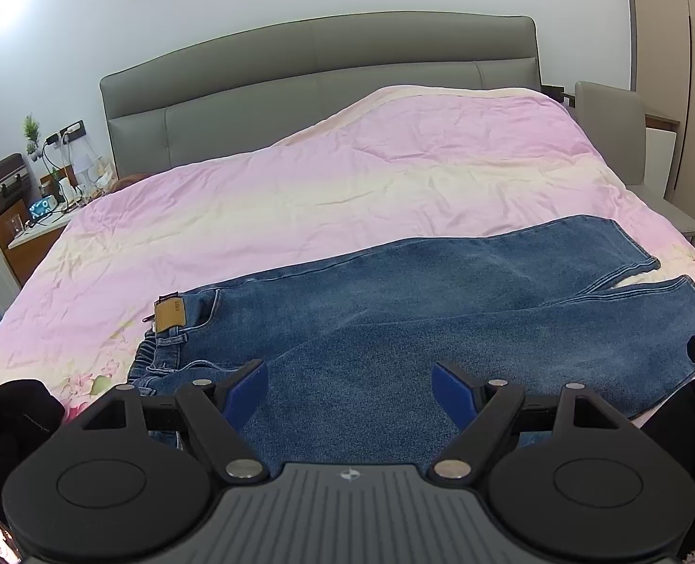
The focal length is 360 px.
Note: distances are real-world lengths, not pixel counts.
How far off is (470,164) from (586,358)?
614 millimetres

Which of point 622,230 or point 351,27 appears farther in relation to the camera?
point 351,27

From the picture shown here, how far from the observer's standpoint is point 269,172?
90.3 cm

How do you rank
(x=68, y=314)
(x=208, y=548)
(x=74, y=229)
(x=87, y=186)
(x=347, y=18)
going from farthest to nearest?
(x=87, y=186) > (x=347, y=18) > (x=74, y=229) > (x=68, y=314) > (x=208, y=548)

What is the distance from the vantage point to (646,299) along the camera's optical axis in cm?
40.5

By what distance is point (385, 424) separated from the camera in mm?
312

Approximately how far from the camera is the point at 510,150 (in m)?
0.85

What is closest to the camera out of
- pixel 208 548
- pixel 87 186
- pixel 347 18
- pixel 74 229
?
pixel 208 548

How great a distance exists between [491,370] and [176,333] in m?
0.38

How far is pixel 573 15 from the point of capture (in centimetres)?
105.8

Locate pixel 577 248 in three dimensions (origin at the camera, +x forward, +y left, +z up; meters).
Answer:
(0.521, -0.402, 0.059)

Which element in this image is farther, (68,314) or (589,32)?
(589,32)

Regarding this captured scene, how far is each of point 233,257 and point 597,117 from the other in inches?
53.37

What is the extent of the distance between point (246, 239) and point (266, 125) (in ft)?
2.32

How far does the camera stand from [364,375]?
0.34 metres

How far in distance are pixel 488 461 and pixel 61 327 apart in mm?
705

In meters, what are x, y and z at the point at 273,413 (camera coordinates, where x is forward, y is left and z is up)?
(0.315, 0.071, -0.125)

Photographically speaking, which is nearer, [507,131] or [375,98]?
[507,131]

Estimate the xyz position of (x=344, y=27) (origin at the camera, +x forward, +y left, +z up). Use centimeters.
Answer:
(108.0, 1.5, 95.8)

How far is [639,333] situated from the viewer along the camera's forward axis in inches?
14.10

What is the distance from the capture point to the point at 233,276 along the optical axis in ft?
1.90

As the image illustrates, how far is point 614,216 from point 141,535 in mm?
843

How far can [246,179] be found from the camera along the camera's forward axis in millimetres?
882
